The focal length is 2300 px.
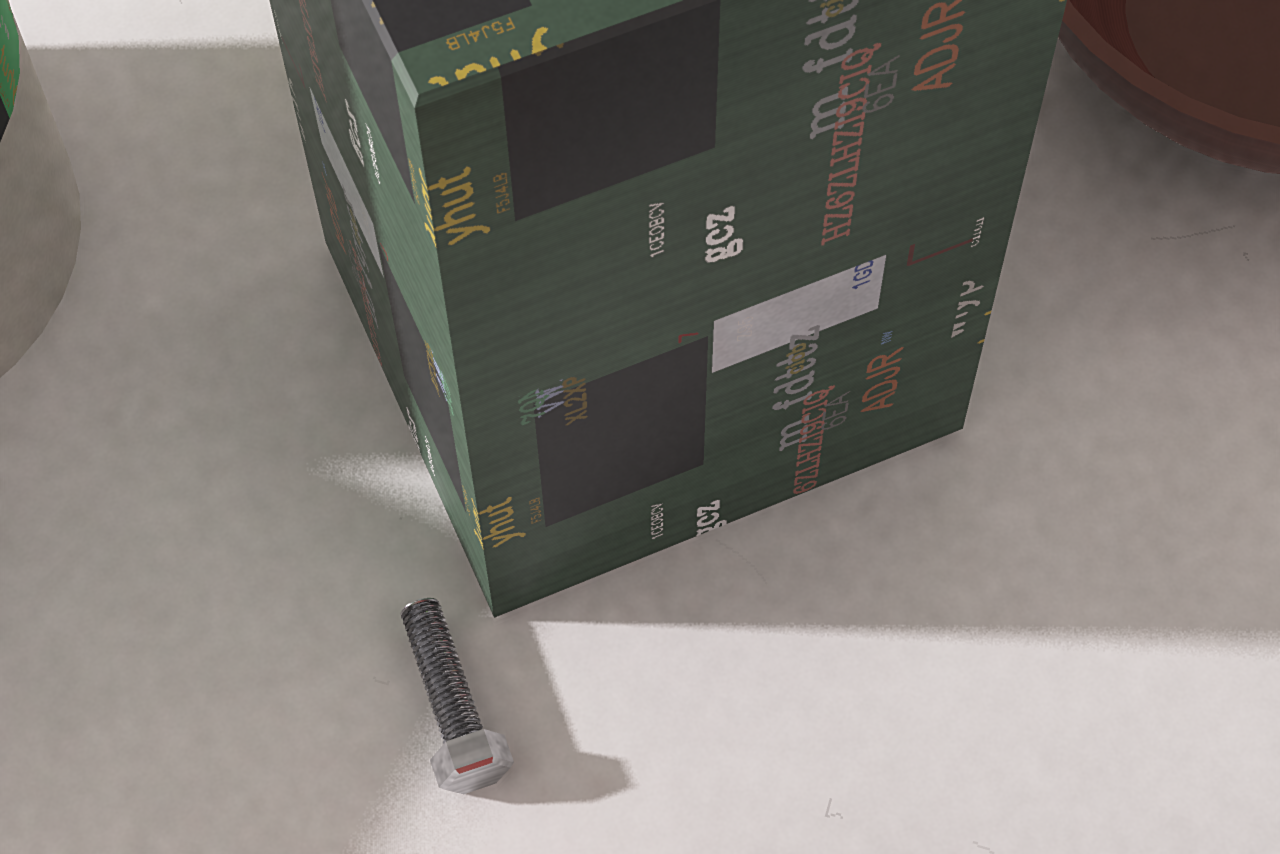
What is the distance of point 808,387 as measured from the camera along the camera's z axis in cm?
31.0

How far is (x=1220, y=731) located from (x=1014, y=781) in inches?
1.19

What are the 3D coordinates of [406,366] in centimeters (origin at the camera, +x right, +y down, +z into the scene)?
(-3.2, -0.8, 31.6)

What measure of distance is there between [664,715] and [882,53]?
112 millimetres

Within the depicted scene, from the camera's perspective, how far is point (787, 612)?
0.331 m

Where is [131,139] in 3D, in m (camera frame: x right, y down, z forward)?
(-0.082, -0.047, 0.372)

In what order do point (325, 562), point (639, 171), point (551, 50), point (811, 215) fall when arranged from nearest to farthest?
point (551, 50), point (639, 171), point (811, 215), point (325, 562)

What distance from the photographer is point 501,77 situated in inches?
8.84

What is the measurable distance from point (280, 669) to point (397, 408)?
0.045 meters

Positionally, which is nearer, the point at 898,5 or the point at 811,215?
the point at 898,5

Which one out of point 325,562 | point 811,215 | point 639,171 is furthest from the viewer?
point 325,562

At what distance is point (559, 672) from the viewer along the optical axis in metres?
0.327

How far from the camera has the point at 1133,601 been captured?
331 millimetres

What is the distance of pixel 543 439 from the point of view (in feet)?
0.954

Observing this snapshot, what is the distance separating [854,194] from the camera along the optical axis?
0.272m

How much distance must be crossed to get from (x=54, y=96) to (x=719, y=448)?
13.6 cm

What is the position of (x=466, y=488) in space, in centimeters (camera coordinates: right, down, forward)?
(-2.3, 0.8, 30.2)

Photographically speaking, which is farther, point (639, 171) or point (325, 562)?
point (325, 562)

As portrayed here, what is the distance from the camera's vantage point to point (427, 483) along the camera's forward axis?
0.341 metres

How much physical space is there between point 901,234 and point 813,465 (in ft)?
0.184

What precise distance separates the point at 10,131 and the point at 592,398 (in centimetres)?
10.0

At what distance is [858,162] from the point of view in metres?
0.267

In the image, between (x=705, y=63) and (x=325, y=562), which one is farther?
(x=325, y=562)
